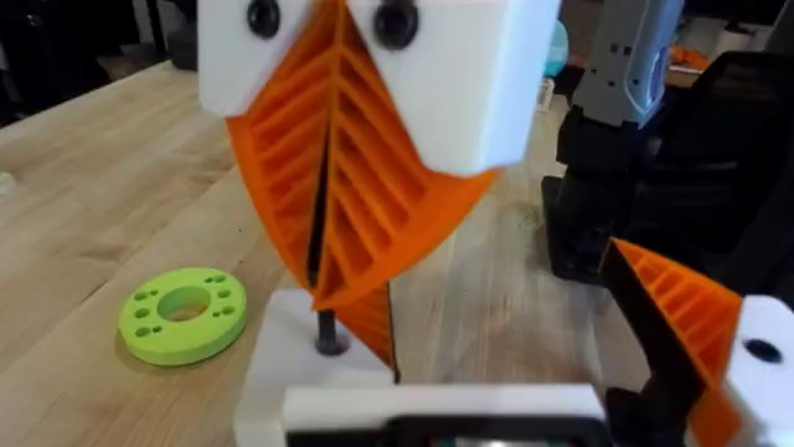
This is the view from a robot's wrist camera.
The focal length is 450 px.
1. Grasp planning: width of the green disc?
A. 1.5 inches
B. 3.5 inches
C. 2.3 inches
B.
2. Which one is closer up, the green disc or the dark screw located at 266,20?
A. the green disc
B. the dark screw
B.
